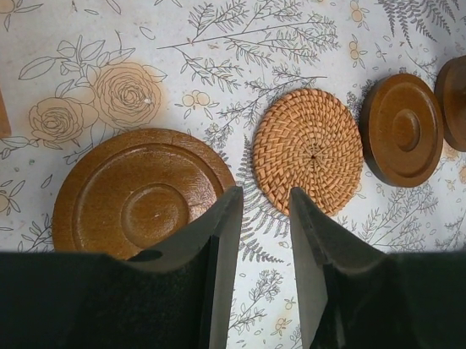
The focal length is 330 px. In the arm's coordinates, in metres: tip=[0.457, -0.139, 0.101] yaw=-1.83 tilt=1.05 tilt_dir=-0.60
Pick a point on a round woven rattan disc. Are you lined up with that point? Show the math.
Round woven rattan disc: at (309, 150)
Going straight down, the gripper lands at: (205, 186)
Error right in the picture ≈ 0.085 m
Error up in the picture ≈ 0.027 m
Picture right, in the arm's axes = (cos(yaw), sin(yaw)) = (cos(-1.83), sin(-1.83)) = (-0.256, -0.967)
Picture up, in the arm's axes = (-sin(yaw), cos(yaw)) = (0.967, -0.256)
Move = error right * picture right + error up * picture up = 0.085 * (-0.256, -0.967) + 0.027 * (0.967, -0.256) = (0.004, -0.089) m
New position = tip + move = (0.457, -0.139) + (0.004, -0.089) = (0.461, -0.228) m
Distance to move = sqrt(0.004^2 + (-0.089)^2) = 0.089 m
Lined up (within 0.02 m)? 0.089 >= 0.02, so no
